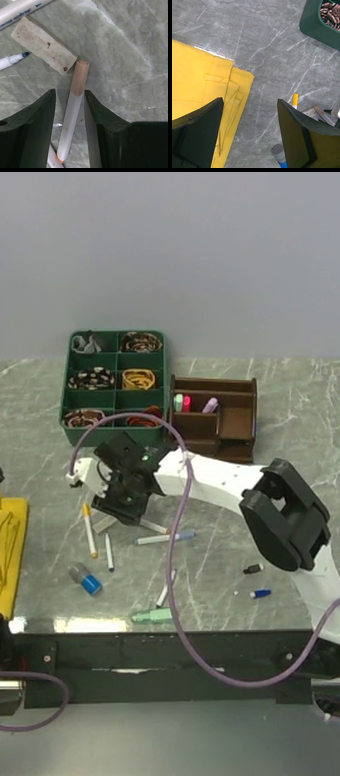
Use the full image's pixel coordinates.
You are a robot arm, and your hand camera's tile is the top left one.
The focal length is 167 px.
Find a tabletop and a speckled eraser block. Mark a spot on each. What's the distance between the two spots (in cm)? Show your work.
Tabletop: pixel (148, 35), depth ≈ 14.3 cm
Speckled eraser block: pixel (44, 45), depth ≈ 13.4 cm
Offset in the image plane ≈ 8.9 cm
Depth offset = 14.3 - 13.4 = 0.9 cm
Total distance = sqrt(offset in the image plane^2 + depth offset^2) = sqrt(8.9^2 + 0.9^2) = 8.9 cm
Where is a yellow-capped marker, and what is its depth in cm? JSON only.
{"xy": [20, 7], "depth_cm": 12.4}
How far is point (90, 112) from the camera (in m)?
0.095
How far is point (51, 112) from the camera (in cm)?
12.9
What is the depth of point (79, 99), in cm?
16.6
